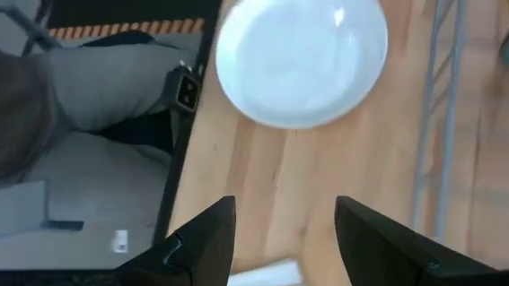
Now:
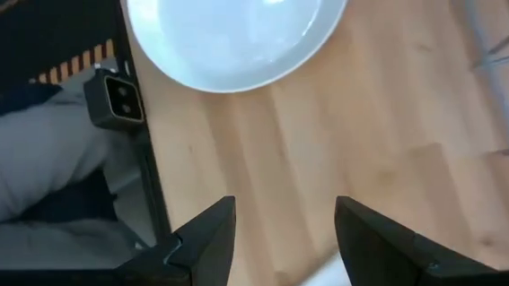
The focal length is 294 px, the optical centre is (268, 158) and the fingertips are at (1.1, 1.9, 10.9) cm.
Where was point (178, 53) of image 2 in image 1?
[240, 77]
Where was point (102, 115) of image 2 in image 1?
[169, 97]
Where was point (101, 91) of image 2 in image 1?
[177, 82]
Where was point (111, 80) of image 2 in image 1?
[186, 77]
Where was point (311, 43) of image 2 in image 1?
[332, 110]
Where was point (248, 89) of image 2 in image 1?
[270, 126]
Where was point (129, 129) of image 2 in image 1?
[182, 112]
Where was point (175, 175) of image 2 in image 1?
[196, 160]
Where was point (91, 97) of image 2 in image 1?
[168, 83]
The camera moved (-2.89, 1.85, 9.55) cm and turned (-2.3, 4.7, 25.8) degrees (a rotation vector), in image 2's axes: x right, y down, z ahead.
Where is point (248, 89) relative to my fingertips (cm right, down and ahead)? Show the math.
In image 1: (270, 126)
Lens distortion: small
Corrected for the turn = (270, 126) rotated by (2.3, -4.7, -25.8) degrees = (230, 122)
Disparity in y = 122 - 89 = 33 px
Pixels from centre = 122 - 158 = -36 px
Depth = (focal length * move down - pixels from centre * move ahead) / disparity = (294 * 1.85 - (-36) * 9.55) / 33 = (543.9 - (-343.8)) / 33 = 887.7 / 33 = 26.9 cm
Right of the camera = (x - centre x) * depth / focal length = (248 - 268) * 26.9 / 294 = -1.8 cm
Down from the camera = (y - centre y) * depth / focal length = (89 - 158) * 26.9 / 294 = -6.3 cm
From the fingertips = (right, down, depth) - fingertips = (-1.8, -6.3, 26.9) - (1.1, 1.9, 10.9) = (-2.9, -8.2, 16.0) cm
Between the fingers? no
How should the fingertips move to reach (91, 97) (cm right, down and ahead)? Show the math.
In image 1: (168, 83)
Lens distortion: small
Corrected for the turn = (168, 83) rotated by (2.3, -4.7, -25.8) degrees = (113, 127)
Disparity in y = 127 - 97 = 30 px
Pixels from centre = 127 - 158 = -31 px
Depth = (focal length * move down - pixels from centre * move ahead) / disparity = (294 * 1.85 - (-31) * 9.55) / 30 = (543.9 - (-296.05)) / 30 = 839.95 / 30 = 28.0 cm
Right of the camera ~ -17.1 cm
Down from the camera ~ -5.9 cm
From the fingertips = (right, down, depth) - fingertips = (-17.1, -5.9, 28.0) - (1.1, 1.9, 10.9) = (-18.2, -7.8, 17.1) cm
Between the fingers? no
